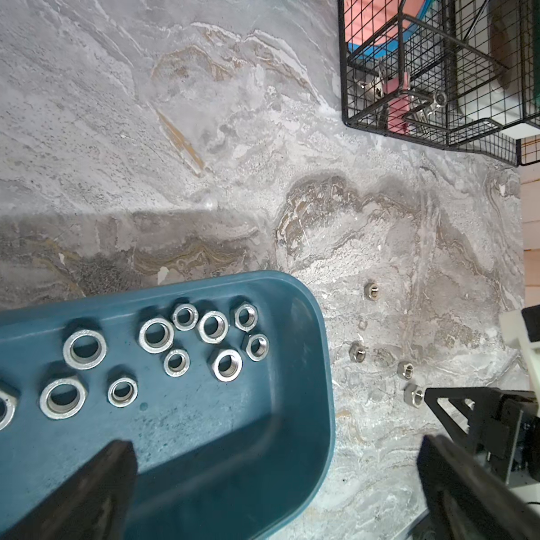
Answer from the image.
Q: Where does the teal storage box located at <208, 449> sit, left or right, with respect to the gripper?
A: left
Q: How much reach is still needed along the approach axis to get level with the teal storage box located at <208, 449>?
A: roughly 9.5 cm
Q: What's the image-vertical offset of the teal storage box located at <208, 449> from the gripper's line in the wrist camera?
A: down: 13.6 cm
